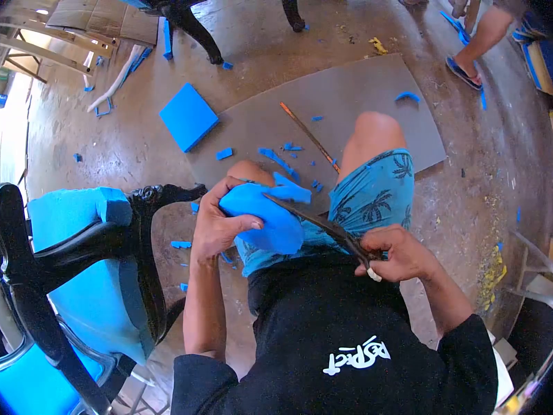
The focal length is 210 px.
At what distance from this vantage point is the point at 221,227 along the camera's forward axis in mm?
277

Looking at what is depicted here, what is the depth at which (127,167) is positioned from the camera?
0.768 meters

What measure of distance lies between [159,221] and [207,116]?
463 mm

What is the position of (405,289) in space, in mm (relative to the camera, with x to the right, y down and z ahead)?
(523, 333, 699)

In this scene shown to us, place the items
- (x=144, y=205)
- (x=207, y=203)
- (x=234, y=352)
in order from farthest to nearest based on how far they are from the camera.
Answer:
(x=234, y=352), (x=144, y=205), (x=207, y=203)

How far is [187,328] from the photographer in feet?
1.017

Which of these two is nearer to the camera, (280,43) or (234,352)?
(280,43)

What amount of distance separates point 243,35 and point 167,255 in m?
0.972

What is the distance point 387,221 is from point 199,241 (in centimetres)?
33.8

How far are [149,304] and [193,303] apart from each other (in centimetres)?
17.2

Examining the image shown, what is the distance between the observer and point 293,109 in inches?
25.66

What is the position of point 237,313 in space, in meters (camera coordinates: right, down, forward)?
(-0.167, 0.459, 0.832)

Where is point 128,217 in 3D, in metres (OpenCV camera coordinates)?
(-0.278, 0.020, 0.331)

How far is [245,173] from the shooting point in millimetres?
592

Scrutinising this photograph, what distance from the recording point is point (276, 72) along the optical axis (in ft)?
2.121

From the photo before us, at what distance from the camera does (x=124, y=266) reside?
0.306m

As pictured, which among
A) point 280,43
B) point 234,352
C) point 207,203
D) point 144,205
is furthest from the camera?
point 234,352

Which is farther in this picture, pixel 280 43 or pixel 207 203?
pixel 280 43

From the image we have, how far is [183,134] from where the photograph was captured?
671 millimetres

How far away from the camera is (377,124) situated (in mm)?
367

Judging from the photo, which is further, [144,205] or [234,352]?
[234,352]

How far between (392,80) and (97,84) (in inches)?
58.73

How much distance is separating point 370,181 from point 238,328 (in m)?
0.841
